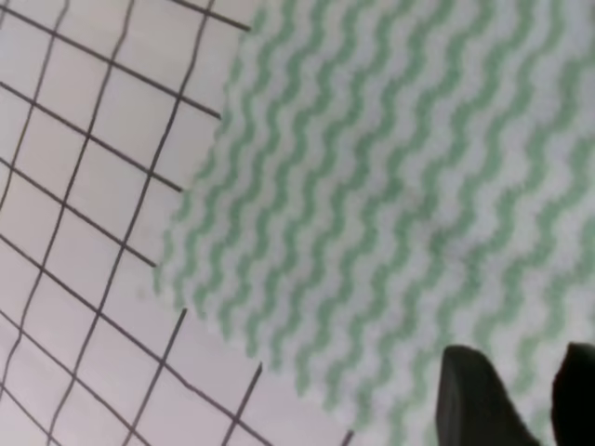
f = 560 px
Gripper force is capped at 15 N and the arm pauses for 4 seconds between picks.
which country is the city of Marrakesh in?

Morocco

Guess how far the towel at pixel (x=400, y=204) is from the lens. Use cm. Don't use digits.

twenty-two centimetres

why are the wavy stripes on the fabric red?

They aren't red, the wavy stripes are green.

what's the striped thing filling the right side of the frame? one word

Cloth

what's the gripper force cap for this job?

The gripper force is capped at 15 N.

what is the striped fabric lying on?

It's lying on a white surface with a grid of dark lines.

